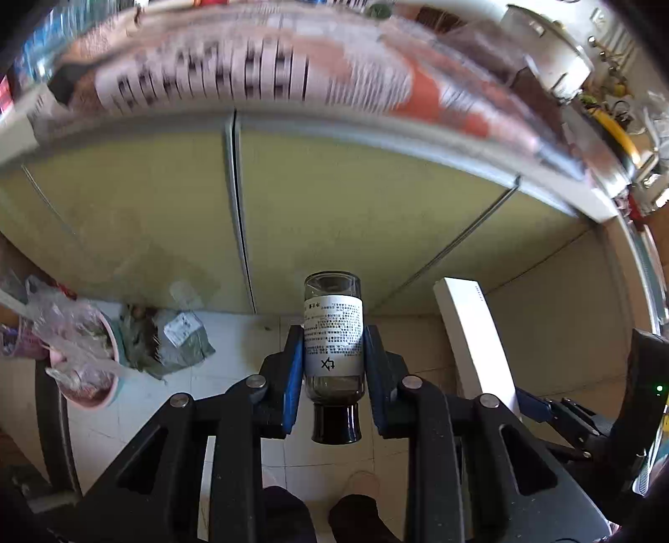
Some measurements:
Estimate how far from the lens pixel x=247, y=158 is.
Along the camera's viewing axis, pixel x=247, y=158 is 8.1 in out.
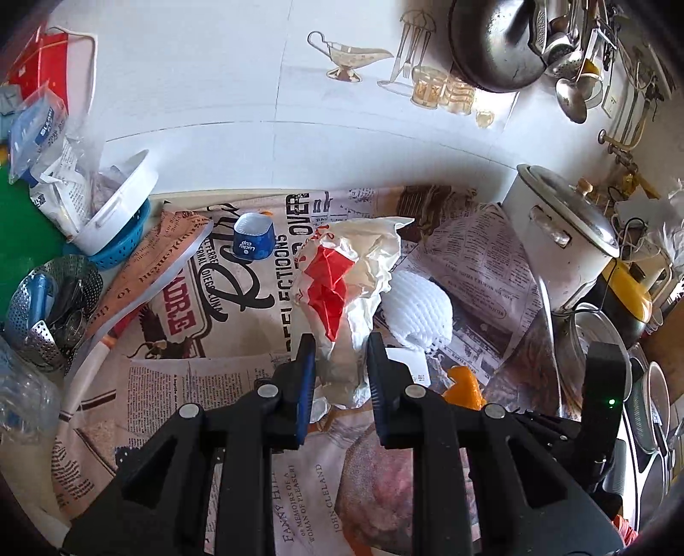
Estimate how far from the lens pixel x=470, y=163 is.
Along the camera's viewing axis, pixel x=470, y=163 is 16.8 in out.
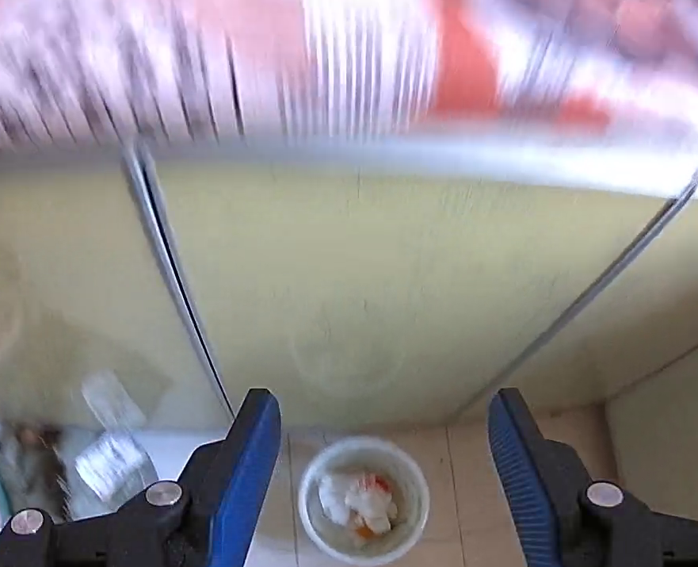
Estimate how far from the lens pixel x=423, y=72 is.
Along the camera's viewing axis, pixel x=423, y=72 is 6.3 in out.
